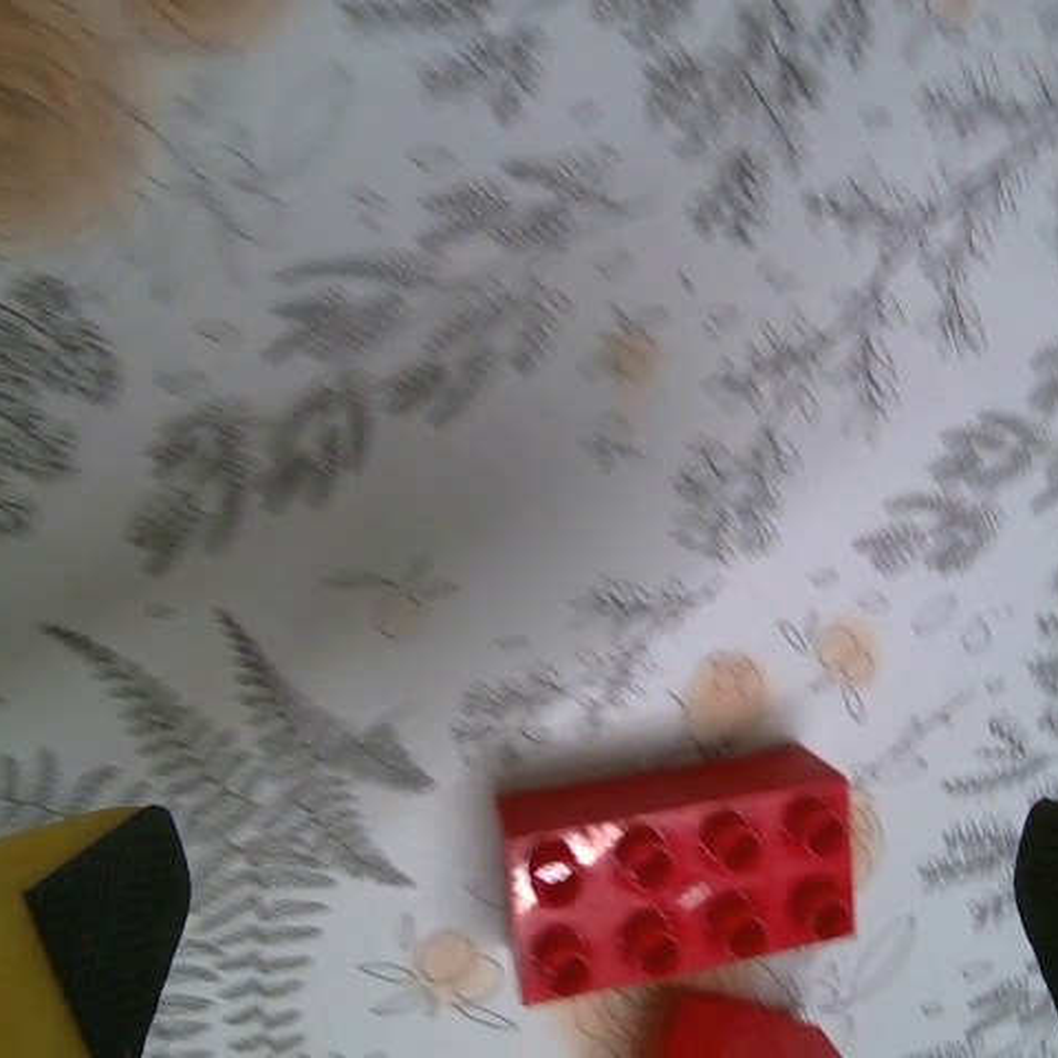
> Can you tell how far the loose red brick is from the camera? Tell me briefly.
I'd estimate 14.8 centimeters.
> What width must the gripper clear to close on the loose red brick? Tell me briefly.
3.6 centimeters
> The loose red brick length? Tell me briefly.
Maybe 6.3 centimeters.
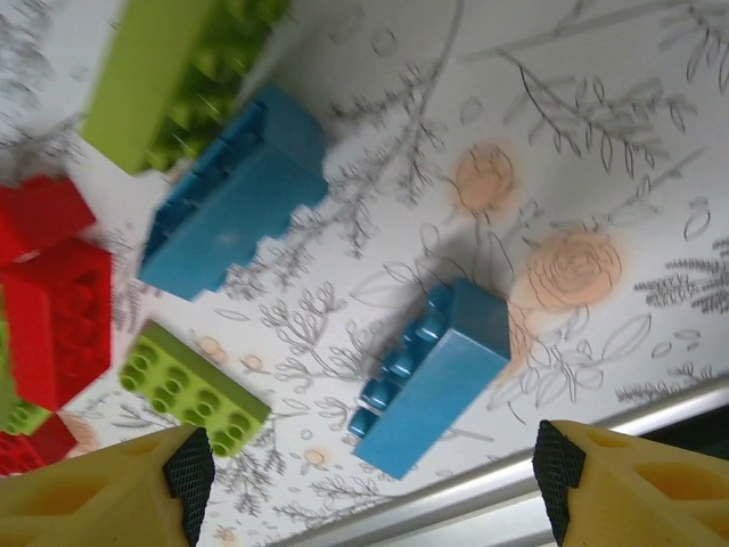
> Can you tell how far the light blue brick at (439, 376) is from the camera? Tell me briefly.
I'd estimate 12.6 centimeters.
> The larger blue brick at (234, 211) length? Tell me briefly.
Maybe 6.9 centimeters.
